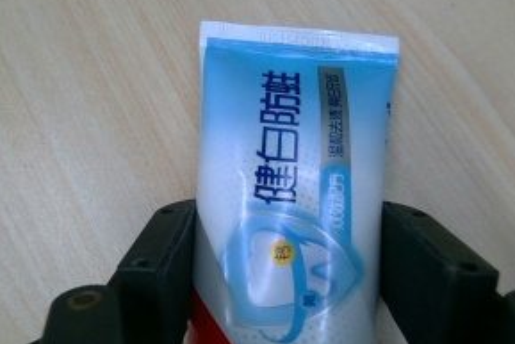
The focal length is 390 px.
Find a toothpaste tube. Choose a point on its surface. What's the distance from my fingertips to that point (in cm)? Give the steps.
Where the fingertips would meet: at (279, 223), depth ≈ 11.2 cm
Toothpaste tube: at (298, 82), depth ≈ 10.5 cm
Ahead = object depth − fingertip depth = 10.5 − 11.2 = -0.7 cm
Right of the fingertips ≈ 0.5 cm
Down from the fingertips ≈ -3.9 cm
Total distance = √(ahead² + right² + down²) = √((-0.7)² + 0.5² + (-3.9)²) = 4.0 cm
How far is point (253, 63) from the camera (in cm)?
10.8
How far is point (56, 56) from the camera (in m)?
0.123
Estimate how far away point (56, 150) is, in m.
0.117
